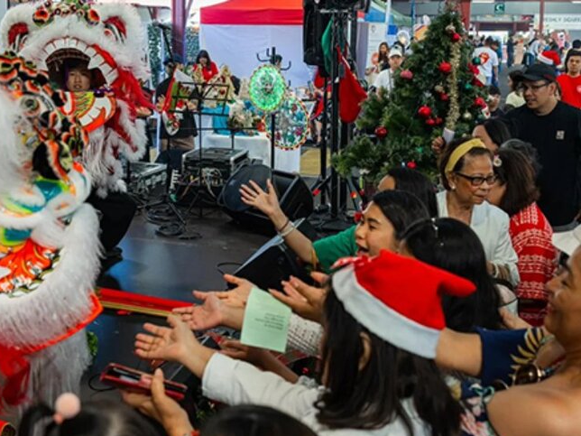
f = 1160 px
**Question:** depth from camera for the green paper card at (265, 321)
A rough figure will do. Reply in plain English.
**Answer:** About 12ft from the camera.

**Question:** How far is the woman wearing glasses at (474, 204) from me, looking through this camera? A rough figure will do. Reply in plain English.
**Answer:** Approximately 15ft.

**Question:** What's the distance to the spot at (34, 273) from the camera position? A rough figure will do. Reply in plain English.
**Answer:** It's 11ft away.

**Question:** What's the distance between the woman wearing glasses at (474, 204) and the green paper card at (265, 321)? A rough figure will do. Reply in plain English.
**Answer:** Just about 5ft.

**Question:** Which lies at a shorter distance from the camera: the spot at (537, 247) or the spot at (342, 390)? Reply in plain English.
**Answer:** The spot at (342, 390) is the nearer one.

